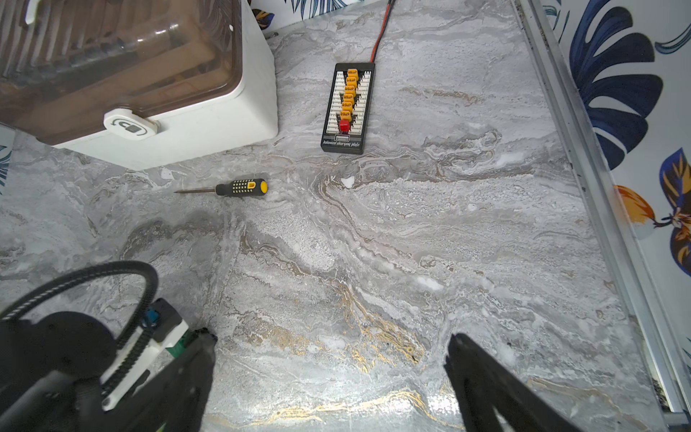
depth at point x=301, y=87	442 mm
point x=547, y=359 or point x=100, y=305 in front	point x=547, y=359
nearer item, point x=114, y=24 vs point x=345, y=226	point x=114, y=24
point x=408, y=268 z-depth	337 mm
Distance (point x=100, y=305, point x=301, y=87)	514 mm
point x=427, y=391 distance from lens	301 mm
